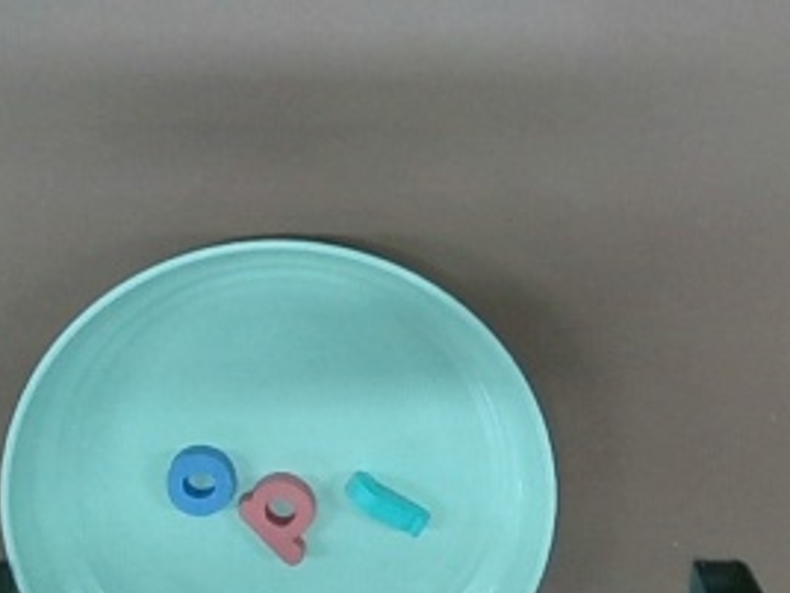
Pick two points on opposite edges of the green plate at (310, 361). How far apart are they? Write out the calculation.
Physical size: about 19.7 cm
Edge pixels: (1, 497), (555, 497)
Apparent size = 555 - 1 = 554 px
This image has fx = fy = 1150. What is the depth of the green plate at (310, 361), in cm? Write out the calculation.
Distance from the camera = focal length * physical size / apparent size = 1150 * 19.7 / 554 = 40.9 cm
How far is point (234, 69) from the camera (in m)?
0.40
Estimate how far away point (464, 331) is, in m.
0.41
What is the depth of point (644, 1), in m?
0.41
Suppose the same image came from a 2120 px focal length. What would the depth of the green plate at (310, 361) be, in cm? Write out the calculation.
Distance from the camera = focal length * physical size / apparent size = 2120 * 19.7 / 554 = 75.4 cm
